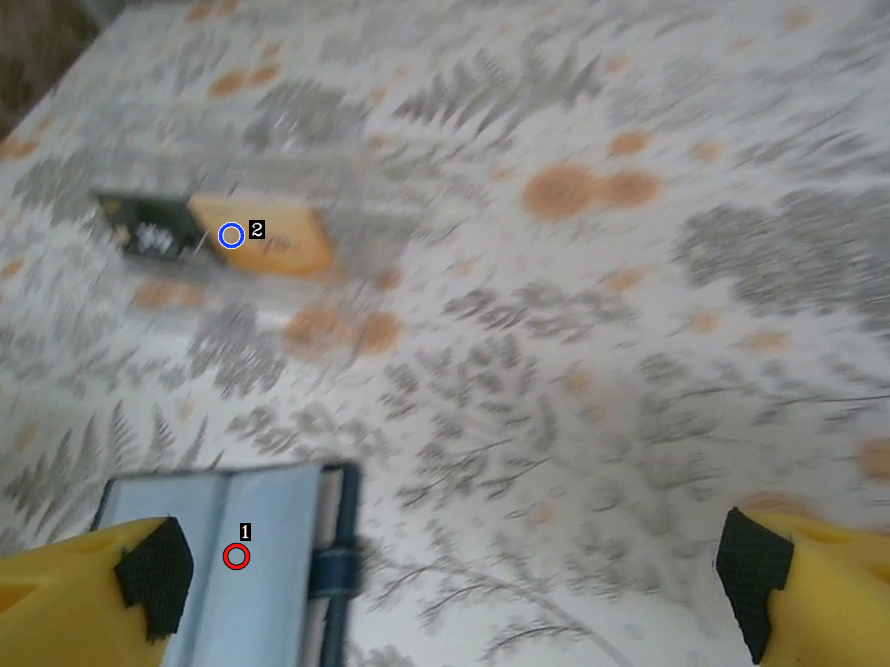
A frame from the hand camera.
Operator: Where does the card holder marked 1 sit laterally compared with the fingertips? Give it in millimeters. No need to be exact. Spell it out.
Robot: left: one hundred three millimetres
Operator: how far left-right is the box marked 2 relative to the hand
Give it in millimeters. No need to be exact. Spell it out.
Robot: left: one hundred twenty-five millimetres
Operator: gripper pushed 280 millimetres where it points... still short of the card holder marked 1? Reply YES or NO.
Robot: NO
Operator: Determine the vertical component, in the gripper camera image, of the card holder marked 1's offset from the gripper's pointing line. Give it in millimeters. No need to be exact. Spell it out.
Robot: down: one hundred thirty-seven millimetres
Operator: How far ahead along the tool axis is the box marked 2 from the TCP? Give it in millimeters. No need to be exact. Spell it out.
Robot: two hundred thirty-nine millimetres
